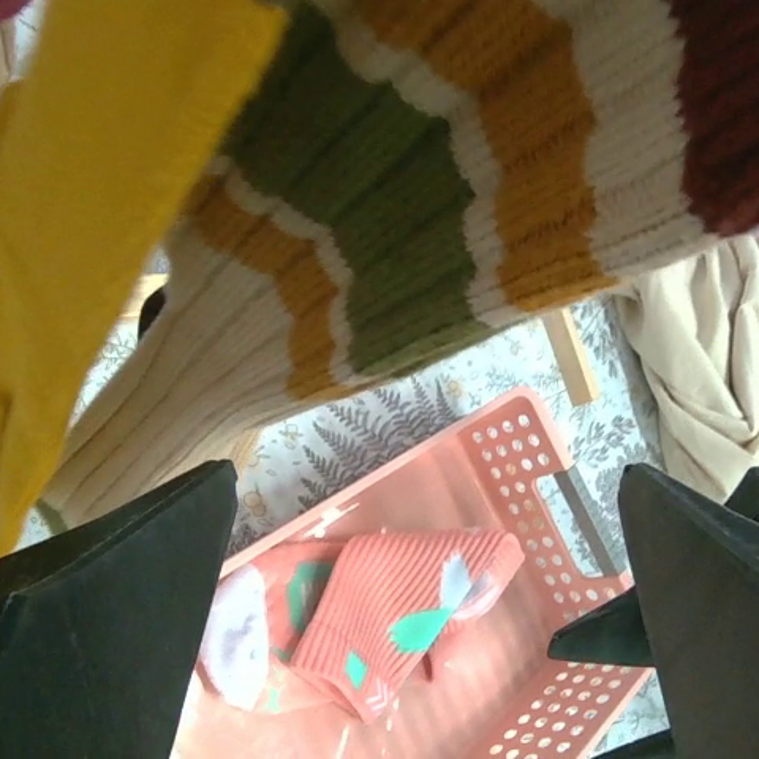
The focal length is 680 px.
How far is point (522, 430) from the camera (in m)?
0.47
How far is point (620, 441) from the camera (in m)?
0.63
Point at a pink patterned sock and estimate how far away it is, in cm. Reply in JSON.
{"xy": [404, 581], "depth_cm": 40.8}
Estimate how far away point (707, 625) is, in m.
0.10
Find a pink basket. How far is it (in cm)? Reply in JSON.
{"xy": [511, 704], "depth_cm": 47.1}
